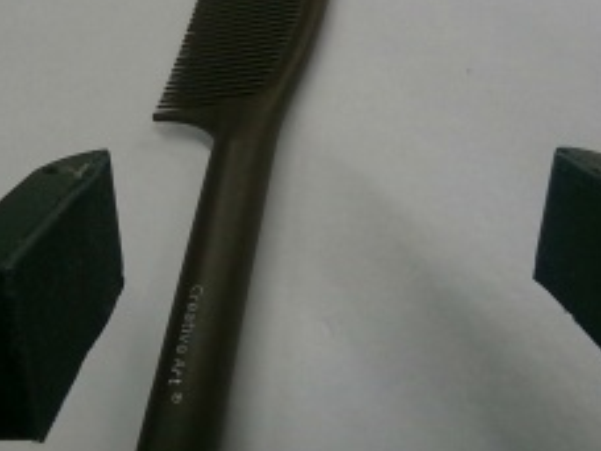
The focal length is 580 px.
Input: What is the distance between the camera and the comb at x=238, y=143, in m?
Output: Close to 0.169 metres.
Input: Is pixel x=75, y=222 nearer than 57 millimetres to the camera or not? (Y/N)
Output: N
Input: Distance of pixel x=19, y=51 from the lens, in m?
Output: It's about 0.226 metres away.
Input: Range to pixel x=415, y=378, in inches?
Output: Its depth is about 5.5 inches.
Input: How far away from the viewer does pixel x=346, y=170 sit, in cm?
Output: Looks like 16.9 centimetres.
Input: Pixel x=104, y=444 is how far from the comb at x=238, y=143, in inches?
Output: Around 3.5 inches, point to point.
